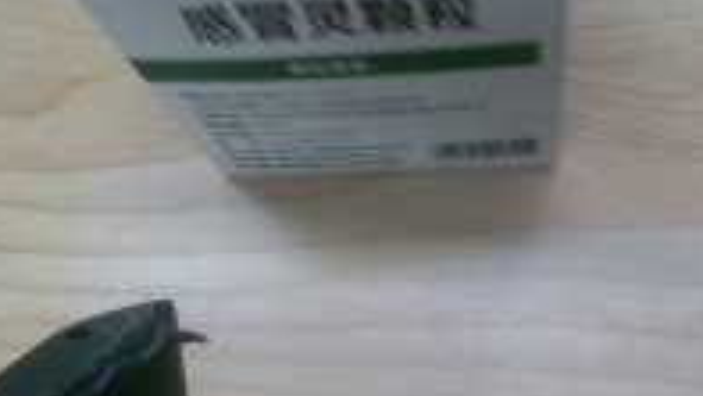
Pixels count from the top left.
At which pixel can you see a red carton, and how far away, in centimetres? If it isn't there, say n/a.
n/a

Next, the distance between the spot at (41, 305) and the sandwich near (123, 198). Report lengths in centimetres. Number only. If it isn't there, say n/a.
n/a

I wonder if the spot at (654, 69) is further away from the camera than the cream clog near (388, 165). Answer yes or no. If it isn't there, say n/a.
n/a

